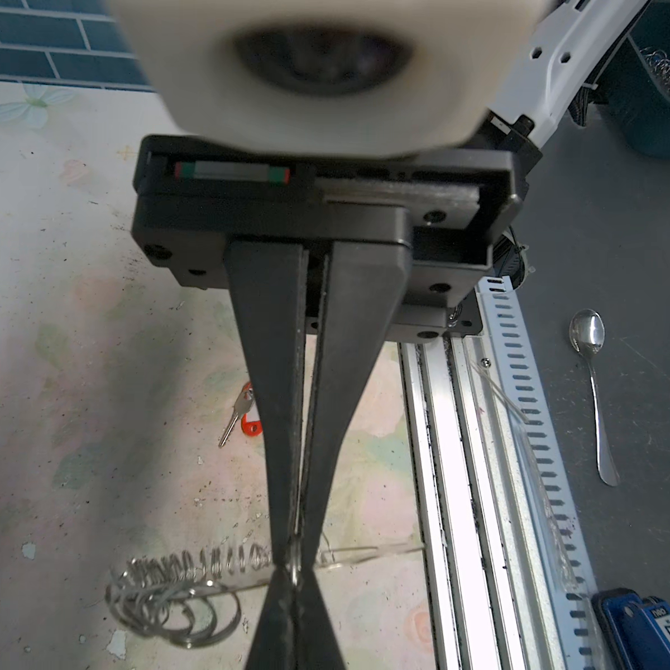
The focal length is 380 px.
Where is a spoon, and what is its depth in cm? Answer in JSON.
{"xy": [585, 326], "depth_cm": 37.9}
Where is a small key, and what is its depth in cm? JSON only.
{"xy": [239, 406], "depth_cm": 33.2}
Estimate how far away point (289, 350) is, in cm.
9.3
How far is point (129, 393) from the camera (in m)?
0.33
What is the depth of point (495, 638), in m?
0.28
